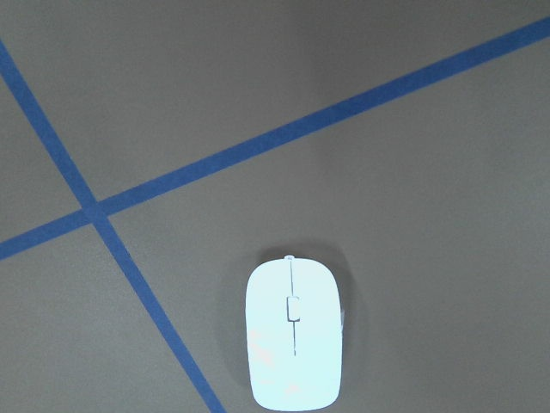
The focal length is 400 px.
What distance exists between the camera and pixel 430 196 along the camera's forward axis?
23.5cm

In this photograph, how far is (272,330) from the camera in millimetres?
245

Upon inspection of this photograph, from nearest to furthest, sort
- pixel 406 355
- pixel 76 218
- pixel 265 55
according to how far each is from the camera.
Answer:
pixel 265 55
pixel 76 218
pixel 406 355

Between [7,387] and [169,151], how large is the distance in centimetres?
21.6

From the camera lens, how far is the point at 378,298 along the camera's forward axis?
0.849 feet

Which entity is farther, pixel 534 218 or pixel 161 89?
pixel 534 218

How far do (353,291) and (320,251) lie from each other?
36mm

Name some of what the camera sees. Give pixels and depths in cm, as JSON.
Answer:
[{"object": "white mouse", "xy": [294, 345], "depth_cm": 24.7}]

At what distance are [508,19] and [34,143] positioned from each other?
0.26m

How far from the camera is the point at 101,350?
0.890ft

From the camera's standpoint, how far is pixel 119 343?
10.61 inches

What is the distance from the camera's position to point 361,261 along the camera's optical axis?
24.9cm

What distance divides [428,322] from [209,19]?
0.742ft

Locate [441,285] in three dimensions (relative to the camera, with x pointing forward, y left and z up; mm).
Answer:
(255, -106, -49)

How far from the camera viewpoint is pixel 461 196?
0.771 ft

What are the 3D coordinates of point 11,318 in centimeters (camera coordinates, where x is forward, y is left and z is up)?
(26.1, 17.3, -7.3)

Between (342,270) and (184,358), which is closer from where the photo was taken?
(342,270)

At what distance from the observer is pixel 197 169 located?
227 millimetres
